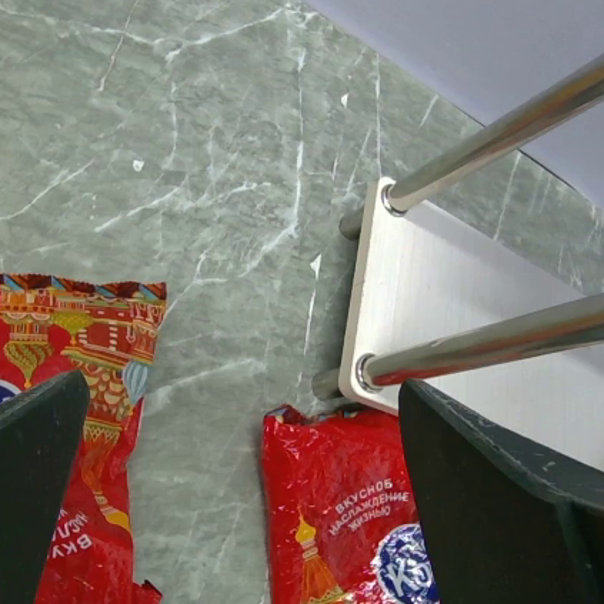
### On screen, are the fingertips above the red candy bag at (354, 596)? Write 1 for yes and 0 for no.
1

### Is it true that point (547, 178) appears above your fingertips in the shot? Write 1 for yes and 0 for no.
1

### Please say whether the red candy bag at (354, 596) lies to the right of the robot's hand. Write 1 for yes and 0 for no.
1

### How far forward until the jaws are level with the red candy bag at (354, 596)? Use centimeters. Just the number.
2.5

